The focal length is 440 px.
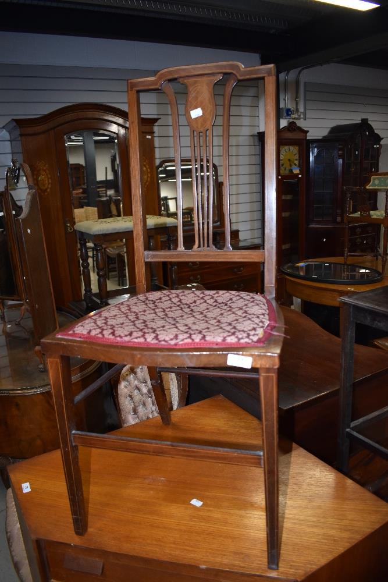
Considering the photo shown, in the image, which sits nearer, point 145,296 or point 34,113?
point 145,296

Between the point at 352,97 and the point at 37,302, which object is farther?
the point at 352,97

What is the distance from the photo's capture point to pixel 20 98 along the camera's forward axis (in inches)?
153

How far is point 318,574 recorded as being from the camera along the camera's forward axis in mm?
1002

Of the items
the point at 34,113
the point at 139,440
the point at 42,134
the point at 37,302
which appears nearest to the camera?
the point at 139,440

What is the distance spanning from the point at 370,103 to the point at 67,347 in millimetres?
7346

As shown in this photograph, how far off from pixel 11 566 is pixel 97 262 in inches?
72.7

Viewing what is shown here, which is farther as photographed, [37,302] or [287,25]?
[287,25]

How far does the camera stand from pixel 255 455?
92cm

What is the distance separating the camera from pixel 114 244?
150 inches

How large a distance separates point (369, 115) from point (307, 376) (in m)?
6.41

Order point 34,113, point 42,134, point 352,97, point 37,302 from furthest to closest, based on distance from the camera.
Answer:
point 352,97 → point 34,113 → point 42,134 → point 37,302

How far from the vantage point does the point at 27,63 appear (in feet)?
12.6

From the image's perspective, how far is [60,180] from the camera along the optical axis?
11.4 feet

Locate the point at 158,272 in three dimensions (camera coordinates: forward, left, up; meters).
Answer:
(3.89, 0.31, 0.17)

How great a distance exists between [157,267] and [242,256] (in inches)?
102

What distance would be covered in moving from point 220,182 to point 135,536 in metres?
4.23

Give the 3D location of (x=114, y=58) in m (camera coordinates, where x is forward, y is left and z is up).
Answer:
(4.29, 0.76, 2.25)

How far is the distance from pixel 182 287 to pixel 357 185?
14.0 ft

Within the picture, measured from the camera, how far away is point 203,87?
1.26m

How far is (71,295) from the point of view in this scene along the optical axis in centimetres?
369

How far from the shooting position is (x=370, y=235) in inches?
256

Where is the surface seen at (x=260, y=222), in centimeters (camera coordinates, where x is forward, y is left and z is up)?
(567, -85, 88)
